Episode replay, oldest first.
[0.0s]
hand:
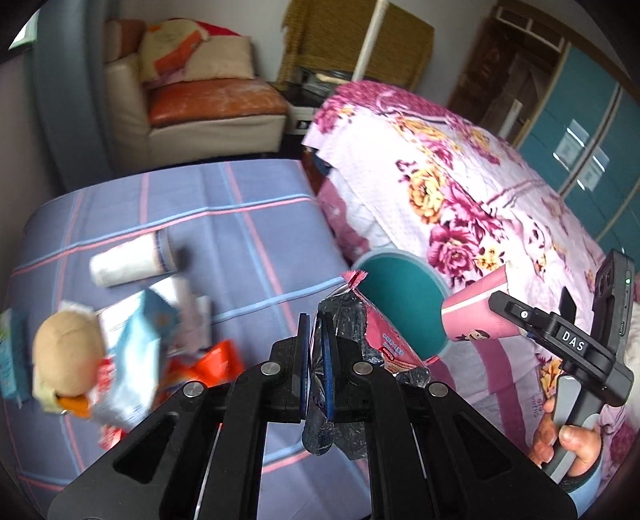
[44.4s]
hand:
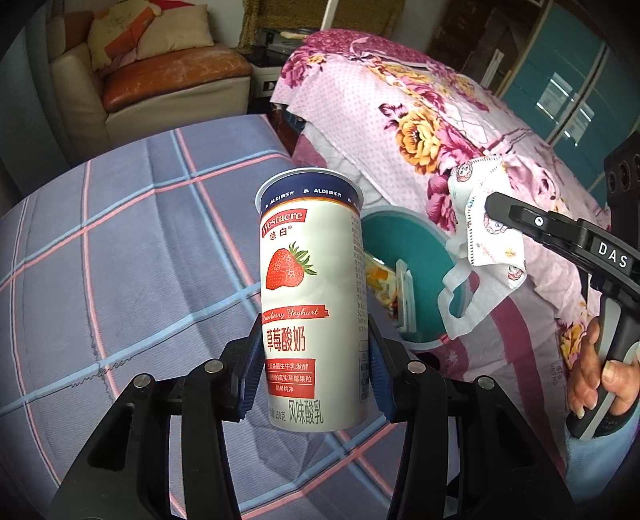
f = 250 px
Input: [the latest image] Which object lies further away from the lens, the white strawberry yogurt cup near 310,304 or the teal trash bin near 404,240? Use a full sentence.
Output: Looking at the white strawberry yogurt cup near 310,304 and the teal trash bin near 404,240, the one further back is the teal trash bin.
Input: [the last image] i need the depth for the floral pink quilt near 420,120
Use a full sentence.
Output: Measured from the camera, the floral pink quilt near 420,120 is 37.3 cm away.
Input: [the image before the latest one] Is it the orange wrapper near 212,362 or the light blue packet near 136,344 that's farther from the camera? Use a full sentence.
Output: Of the orange wrapper near 212,362 and the light blue packet near 136,344, the camera is farther from the orange wrapper.
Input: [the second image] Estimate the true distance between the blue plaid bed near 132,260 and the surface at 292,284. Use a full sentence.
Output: The segment joining the blue plaid bed near 132,260 and the surface at 292,284 has a length of 20.3 cm.
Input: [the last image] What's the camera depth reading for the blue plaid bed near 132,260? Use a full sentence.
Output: Along the camera's viewing axis, the blue plaid bed near 132,260 is 19.6 cm out.
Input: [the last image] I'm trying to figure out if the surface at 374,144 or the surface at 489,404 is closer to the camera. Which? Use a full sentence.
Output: Looking at the surface at 374,144 and the surface at 489,404, the camera sits closer to the surface at 489,404.
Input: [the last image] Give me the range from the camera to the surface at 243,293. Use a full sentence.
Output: From the lens, the surface at 243,293 is about 20.8 cm away.
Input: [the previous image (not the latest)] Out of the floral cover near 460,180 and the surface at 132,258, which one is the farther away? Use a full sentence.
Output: When the floral cover near 460,180 and the surface at 132,258 are compared by camera distance, the farther is the floral cover near 460,180.
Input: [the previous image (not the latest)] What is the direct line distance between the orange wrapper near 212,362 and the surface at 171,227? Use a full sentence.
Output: Going straight from the orange wrapper near 212,362 to the surface at 171,227 covers 21.8 cm.
